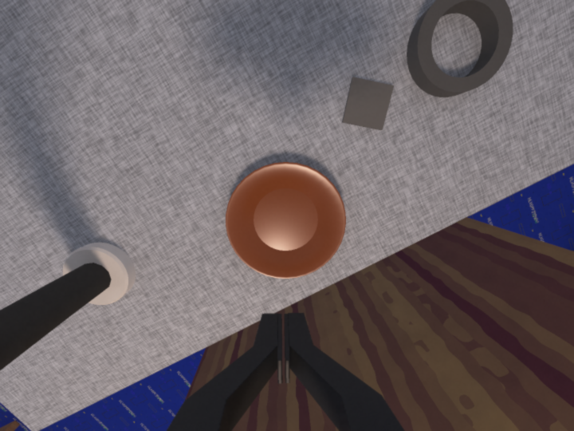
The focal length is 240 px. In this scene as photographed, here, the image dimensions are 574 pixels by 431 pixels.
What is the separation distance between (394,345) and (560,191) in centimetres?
126.4

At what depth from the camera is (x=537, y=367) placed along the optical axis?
391 mm

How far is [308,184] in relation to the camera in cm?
31.5

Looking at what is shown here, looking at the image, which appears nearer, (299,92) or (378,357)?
(299,92)

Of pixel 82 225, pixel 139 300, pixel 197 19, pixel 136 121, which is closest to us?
pixel 197 19

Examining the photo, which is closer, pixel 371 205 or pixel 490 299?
pixel 371 205

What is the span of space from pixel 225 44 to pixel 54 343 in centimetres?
51.3

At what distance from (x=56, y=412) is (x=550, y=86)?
0.898m

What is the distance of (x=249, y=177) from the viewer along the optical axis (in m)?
0.301

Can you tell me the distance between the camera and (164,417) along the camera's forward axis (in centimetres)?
140.1

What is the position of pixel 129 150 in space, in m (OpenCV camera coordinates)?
(-0.206, -0.085, 0.311)

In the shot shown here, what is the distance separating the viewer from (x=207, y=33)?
0.281 m

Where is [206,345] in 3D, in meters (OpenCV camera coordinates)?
(-0.131, 0.211, 0.384)

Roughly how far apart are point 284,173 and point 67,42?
0.298 m

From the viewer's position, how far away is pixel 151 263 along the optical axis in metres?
0.349

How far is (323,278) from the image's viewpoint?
36.0 cm

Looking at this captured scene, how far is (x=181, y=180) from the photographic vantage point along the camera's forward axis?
1.054ft
